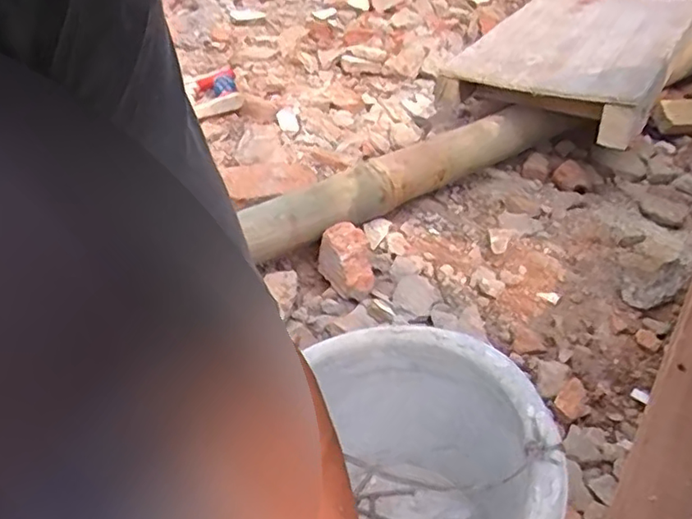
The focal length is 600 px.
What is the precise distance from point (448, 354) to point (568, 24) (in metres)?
0.807

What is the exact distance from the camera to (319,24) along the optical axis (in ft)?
4.438

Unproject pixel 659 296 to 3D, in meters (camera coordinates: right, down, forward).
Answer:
(0.391, 0.047, 0.751)

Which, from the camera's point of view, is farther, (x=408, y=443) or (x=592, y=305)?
(x=592, y=305)

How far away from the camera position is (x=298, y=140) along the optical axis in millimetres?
1014

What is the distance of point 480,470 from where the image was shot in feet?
1.806

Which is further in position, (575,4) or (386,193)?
(575,4)

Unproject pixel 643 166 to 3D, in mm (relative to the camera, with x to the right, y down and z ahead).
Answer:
(501, -157, 1012)

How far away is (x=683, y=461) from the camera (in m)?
0.533

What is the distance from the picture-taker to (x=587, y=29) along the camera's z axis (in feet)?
3.467

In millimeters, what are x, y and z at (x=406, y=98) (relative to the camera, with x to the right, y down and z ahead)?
(116, -308, 1150)

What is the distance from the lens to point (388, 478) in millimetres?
600

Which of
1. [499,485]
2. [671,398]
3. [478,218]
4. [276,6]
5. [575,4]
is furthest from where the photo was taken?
[276,6]

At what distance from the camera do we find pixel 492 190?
951mm

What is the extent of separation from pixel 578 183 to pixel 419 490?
57.9cm

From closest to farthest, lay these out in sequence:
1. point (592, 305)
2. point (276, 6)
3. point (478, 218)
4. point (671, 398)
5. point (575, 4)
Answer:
point (671, 398) < point (592, 305) < point (478, 218) < point (575, 4) < point (276, 6)

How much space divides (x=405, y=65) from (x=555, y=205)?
18.59 inches

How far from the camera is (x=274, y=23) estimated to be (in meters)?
1.335

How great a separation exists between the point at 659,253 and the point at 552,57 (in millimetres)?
354

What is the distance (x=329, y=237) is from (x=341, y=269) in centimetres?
4.7

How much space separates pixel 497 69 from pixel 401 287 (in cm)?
37.9

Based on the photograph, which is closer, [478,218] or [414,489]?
[414,489]

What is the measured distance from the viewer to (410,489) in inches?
23.22
